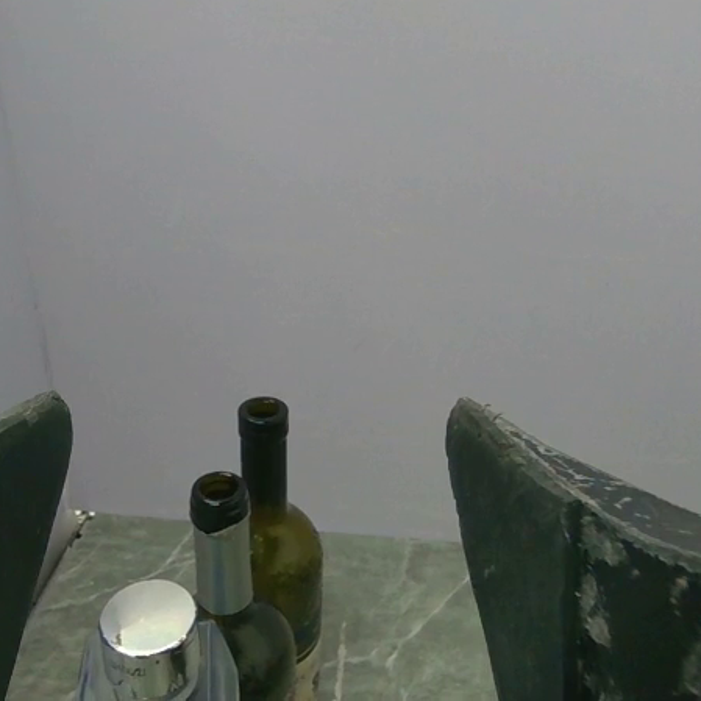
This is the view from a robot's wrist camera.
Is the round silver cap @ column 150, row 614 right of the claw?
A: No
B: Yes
A
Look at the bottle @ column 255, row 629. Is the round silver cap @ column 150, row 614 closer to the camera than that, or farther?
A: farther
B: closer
B
